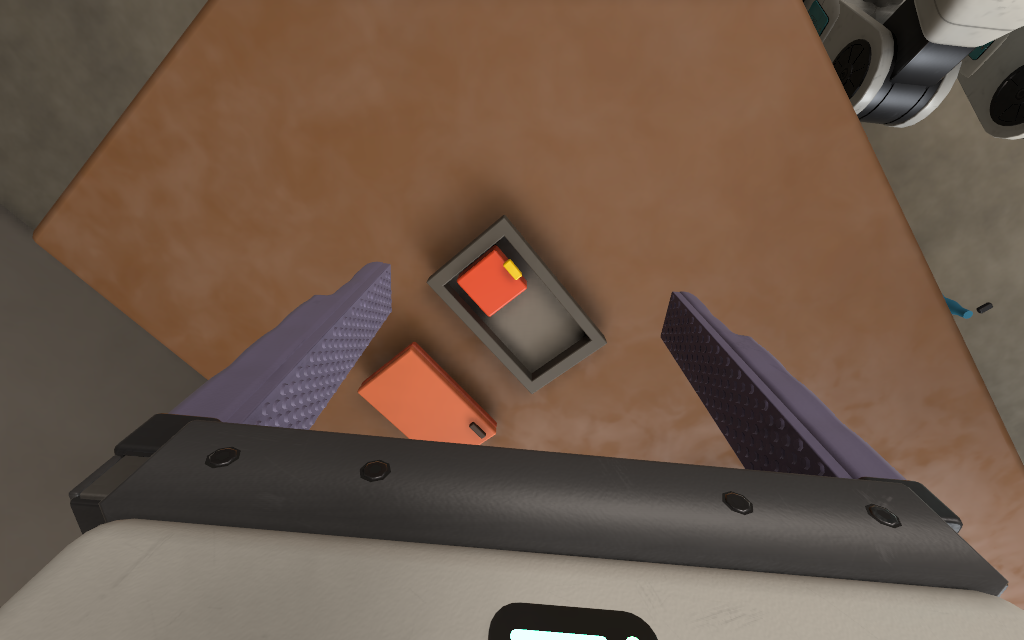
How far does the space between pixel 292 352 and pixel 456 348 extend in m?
0.23

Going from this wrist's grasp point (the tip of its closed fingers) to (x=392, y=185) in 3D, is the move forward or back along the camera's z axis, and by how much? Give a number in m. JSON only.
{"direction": "forward", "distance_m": 0.095}

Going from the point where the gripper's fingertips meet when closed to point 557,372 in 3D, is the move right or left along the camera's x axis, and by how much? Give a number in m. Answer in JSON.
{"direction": "right", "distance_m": 0.027}

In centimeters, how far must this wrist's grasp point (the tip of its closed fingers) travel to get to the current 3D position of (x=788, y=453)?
12.2

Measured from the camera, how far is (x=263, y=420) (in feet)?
0.34

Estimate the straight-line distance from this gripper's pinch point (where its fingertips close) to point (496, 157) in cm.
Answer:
13.3

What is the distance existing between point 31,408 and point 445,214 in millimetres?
1165

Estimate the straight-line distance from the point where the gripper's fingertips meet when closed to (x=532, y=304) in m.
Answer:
0.12

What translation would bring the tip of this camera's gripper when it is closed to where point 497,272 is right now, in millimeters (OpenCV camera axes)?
(-18, -24, 96)

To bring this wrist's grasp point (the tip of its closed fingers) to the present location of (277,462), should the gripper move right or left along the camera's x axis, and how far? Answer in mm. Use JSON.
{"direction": "left", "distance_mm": 45}

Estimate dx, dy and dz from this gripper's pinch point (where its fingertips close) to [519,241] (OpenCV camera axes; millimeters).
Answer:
(-3, -44, 91)

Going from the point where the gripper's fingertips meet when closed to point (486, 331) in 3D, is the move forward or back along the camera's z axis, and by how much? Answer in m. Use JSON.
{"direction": "forward", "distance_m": 0.120}

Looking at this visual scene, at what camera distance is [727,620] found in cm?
5.3

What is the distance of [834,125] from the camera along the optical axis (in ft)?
0.93

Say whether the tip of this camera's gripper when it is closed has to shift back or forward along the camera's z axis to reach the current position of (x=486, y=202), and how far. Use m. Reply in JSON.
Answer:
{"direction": "forward", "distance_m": 0.099}

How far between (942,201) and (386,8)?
4.507 ft

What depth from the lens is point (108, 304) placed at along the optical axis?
118.5cm

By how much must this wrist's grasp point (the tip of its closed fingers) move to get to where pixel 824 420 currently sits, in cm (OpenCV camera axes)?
(7.4, 3.5, -9.2)

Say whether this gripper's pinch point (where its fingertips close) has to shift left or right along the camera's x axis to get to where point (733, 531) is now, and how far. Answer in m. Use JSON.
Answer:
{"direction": "right", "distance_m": 0.025}

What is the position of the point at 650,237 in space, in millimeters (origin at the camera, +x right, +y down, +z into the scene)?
(98, -58, 314)
